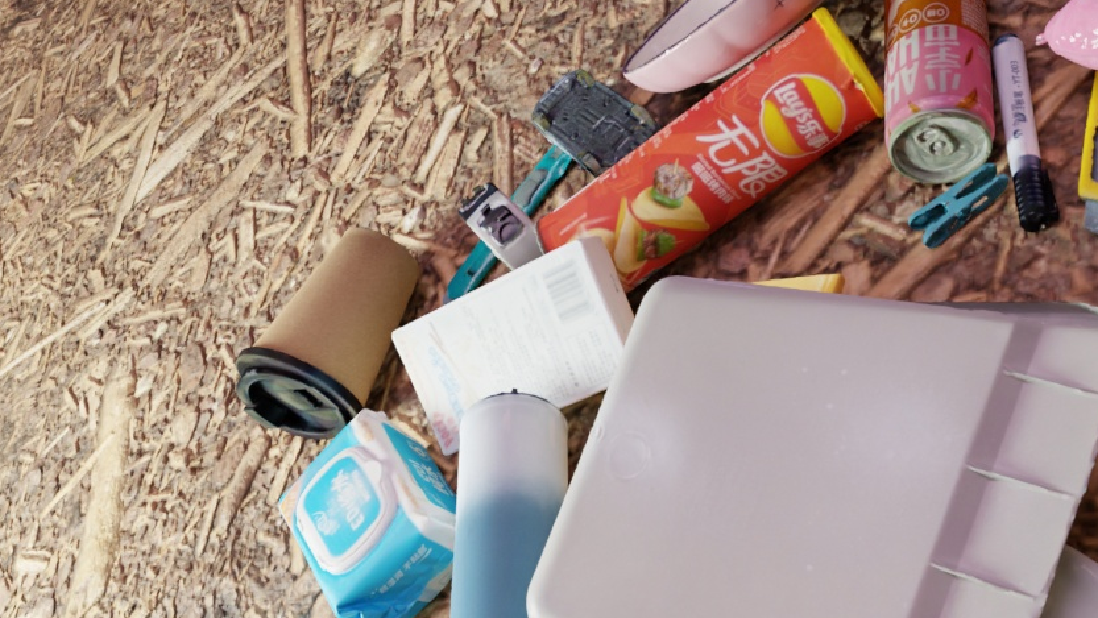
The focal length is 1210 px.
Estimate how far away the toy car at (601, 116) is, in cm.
81.7
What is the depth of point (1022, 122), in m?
0.635
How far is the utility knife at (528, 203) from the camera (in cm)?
84.8
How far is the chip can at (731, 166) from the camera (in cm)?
72.0
